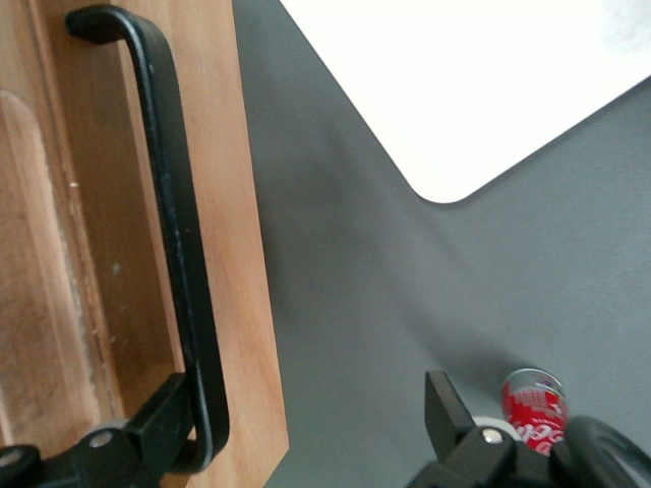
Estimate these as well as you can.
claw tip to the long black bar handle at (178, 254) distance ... 7 cm
